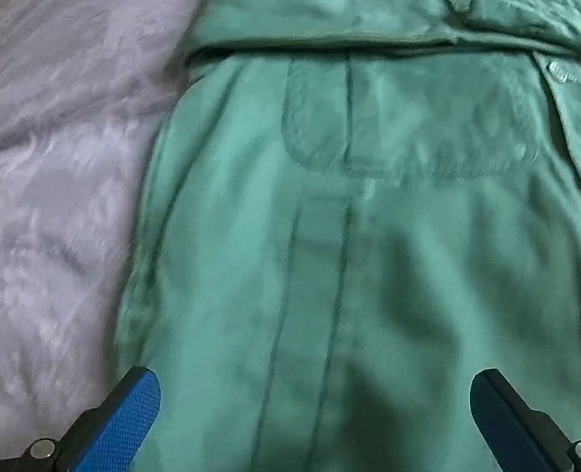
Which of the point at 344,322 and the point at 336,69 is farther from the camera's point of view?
the point at 336,69

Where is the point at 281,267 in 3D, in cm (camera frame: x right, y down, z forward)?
(-0.4, 1.4, 15.8)

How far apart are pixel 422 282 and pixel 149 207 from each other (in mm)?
131

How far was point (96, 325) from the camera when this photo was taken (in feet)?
0.524

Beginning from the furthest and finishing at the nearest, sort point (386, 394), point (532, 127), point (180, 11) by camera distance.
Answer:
point (180, 11), point (532, 127), point (386, 394)

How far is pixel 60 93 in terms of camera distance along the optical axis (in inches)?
9.09

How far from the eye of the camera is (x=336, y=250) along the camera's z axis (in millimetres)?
157

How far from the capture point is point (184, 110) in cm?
19.4

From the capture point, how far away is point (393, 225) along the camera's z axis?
0.517 feet

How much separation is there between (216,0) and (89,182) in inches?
5.93

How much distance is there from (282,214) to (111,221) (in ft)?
0.302

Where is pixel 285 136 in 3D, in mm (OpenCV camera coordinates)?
(-3, -51, 186)

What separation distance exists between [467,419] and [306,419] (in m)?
0.064

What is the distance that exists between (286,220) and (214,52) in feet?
0.417

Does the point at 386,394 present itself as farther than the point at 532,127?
No

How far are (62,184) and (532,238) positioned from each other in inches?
10.08

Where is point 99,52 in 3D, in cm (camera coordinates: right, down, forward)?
(-15.5, -14.9, 24.2)

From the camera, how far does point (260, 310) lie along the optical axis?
151 mm

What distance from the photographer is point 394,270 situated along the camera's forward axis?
149 millimetres

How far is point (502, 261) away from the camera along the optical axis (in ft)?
0.461

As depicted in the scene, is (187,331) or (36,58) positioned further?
(36,58)

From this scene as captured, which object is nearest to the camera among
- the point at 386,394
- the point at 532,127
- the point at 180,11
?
the point at 386,394

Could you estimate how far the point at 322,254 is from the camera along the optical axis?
0.157 metres
